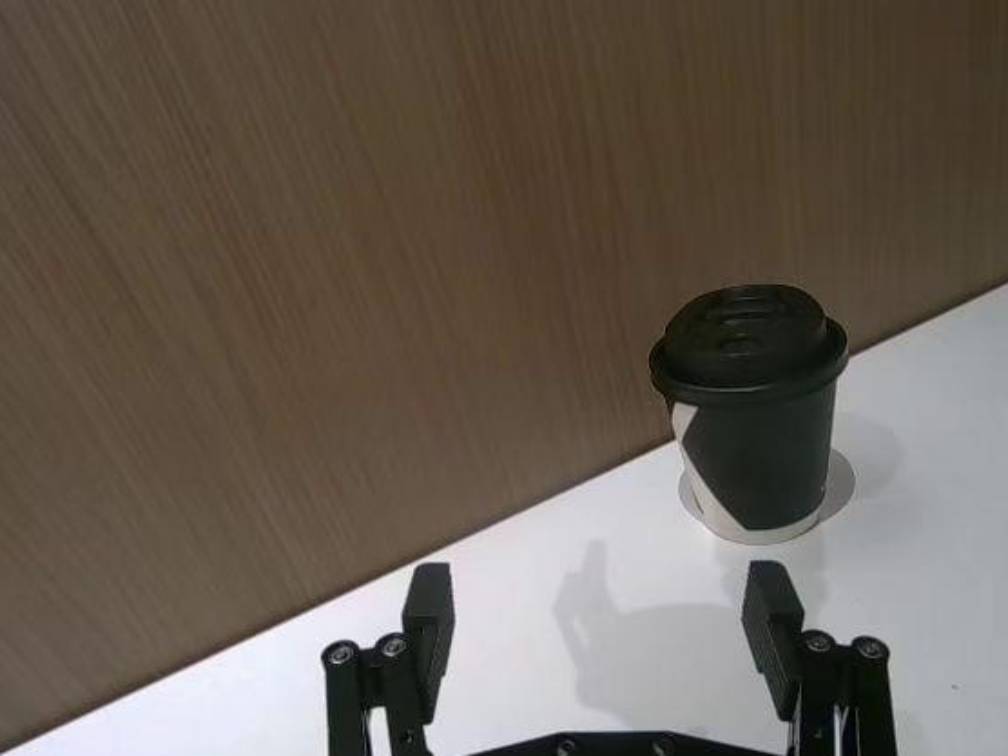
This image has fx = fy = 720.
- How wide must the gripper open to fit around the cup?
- Approx. 0.075 m
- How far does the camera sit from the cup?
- Approx. 0.296 m
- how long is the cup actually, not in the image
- Approx. 0.124 m
